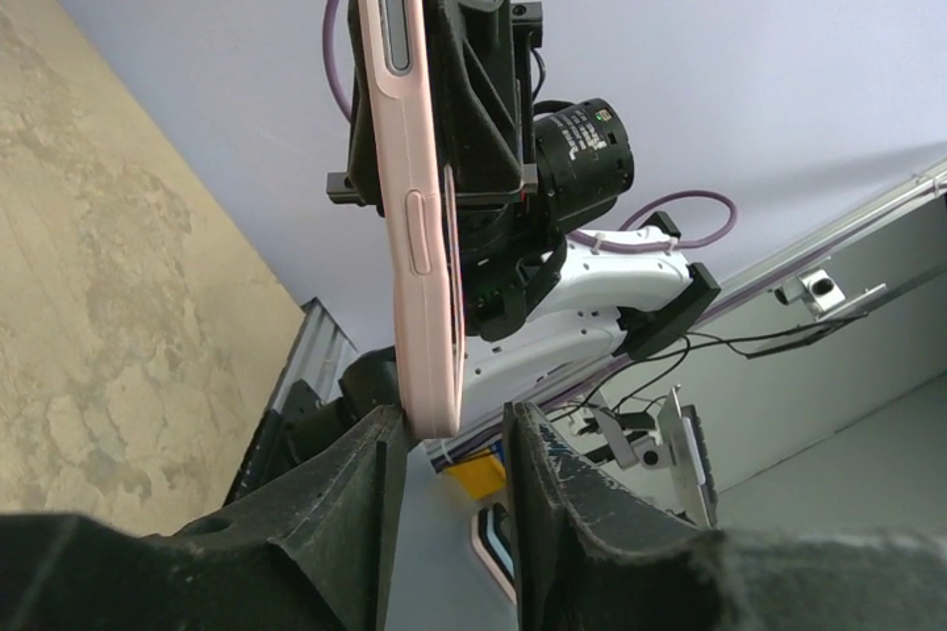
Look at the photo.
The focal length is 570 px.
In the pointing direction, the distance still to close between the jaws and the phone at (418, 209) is 13 millimeters.
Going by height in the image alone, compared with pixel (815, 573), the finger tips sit higher.
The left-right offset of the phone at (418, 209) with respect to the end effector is 6 millimeters to the left.
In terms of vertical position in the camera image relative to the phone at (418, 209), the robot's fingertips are further down.
